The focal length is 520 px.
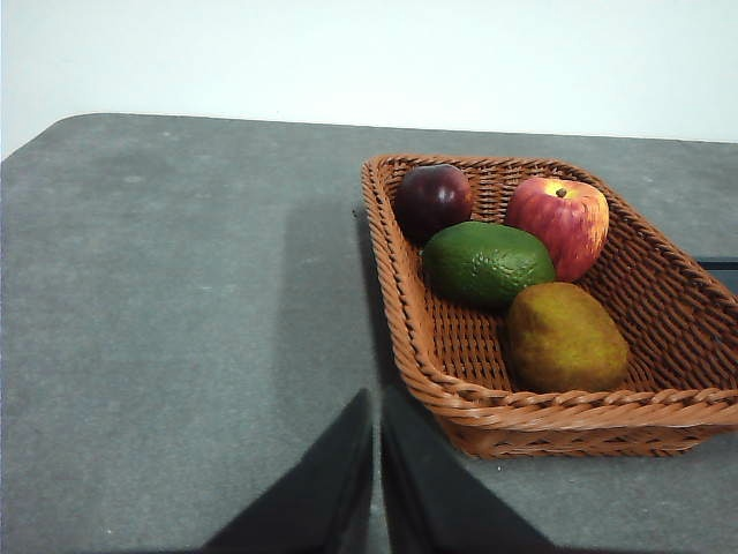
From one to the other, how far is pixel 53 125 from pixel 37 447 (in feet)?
1.675

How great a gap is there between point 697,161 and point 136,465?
2.471ft

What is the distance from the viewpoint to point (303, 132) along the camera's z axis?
678mm

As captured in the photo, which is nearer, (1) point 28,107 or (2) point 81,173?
(2) point 81,173

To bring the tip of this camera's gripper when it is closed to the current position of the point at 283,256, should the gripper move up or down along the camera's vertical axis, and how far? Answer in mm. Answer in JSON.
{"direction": "up", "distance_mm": 46}

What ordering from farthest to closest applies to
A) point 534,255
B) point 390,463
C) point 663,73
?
1. point 663,73
2. point 534,255
3. point 390,463

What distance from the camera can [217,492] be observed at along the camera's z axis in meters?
0.235

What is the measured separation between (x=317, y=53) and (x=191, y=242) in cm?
35.7

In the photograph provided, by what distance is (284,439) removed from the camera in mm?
262

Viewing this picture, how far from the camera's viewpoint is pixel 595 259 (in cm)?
36.8

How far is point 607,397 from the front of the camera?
22.7 cm

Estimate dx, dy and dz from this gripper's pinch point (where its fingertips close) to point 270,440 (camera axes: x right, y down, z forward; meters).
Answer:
(-0.054, 0.051, 0.138)

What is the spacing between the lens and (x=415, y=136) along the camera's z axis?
0.703 metres

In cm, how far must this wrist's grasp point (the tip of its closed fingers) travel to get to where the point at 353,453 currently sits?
3.3

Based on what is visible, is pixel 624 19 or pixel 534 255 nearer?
pixel 534 255

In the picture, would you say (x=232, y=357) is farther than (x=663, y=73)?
No

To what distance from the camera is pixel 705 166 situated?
690 millimetres

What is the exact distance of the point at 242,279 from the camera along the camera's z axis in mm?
380

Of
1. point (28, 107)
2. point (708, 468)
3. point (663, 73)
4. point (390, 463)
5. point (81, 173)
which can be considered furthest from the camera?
point (663, 73)

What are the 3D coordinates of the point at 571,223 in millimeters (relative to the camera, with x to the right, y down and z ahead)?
(128, -36, 347)

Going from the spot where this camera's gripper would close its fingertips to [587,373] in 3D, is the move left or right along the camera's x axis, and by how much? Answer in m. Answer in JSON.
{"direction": "right", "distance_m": 0.105}

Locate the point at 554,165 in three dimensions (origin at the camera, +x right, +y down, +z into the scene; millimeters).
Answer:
(153, -97, 456)

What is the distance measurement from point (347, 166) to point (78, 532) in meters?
0.446

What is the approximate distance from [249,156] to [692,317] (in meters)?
0.463

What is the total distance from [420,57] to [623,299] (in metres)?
0.457

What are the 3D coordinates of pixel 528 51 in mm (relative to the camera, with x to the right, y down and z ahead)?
(198, -297, 691)

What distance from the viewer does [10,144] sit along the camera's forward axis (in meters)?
0.672
